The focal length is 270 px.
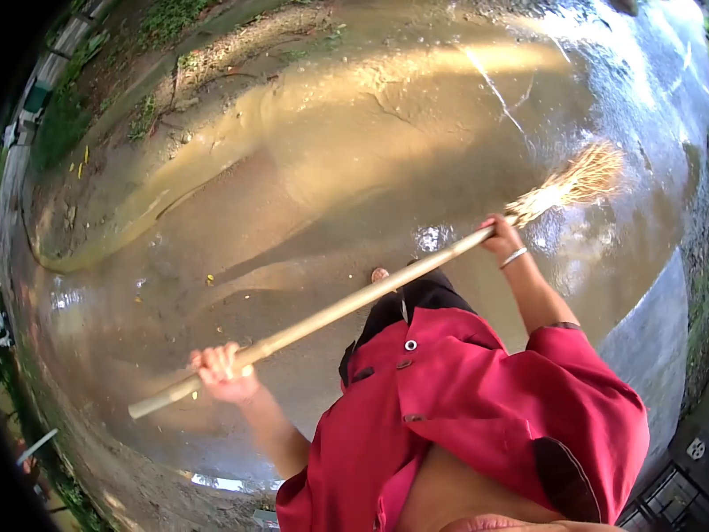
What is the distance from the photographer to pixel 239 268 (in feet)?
4.54

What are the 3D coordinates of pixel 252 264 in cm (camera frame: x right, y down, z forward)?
(-54.3, -0.9, 138.0)

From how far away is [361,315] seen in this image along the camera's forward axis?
135.7 cm

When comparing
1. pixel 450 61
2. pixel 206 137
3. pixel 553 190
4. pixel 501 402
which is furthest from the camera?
pixel 206 137

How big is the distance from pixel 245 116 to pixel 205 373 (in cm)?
145.3

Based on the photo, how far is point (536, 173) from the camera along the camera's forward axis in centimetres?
121.3

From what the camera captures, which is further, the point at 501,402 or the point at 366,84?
the point at 366,84

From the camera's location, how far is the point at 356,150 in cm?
125.1

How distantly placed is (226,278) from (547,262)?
5.894ft

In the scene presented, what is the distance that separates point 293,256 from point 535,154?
1.44 metres

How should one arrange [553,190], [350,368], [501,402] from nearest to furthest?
1. [501,402]
2. [350,368]
3. [553,190]

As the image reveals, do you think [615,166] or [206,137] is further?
[206,137]

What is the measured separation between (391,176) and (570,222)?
108.1cm

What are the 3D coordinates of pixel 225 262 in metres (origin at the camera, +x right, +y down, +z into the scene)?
(-0.709, -0.022, 1.380)

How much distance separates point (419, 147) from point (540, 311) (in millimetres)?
1094

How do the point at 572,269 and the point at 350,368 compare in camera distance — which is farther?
the point at 572,269

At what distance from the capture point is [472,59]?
3.846 ft

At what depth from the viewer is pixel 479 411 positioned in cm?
19.2

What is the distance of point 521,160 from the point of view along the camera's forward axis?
1197mm

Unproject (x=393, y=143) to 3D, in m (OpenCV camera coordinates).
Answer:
(0.180, -0.603, 1.240)

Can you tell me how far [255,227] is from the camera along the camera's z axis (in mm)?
1341

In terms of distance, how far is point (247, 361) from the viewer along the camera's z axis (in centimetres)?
37.8

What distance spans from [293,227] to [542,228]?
1328 mm
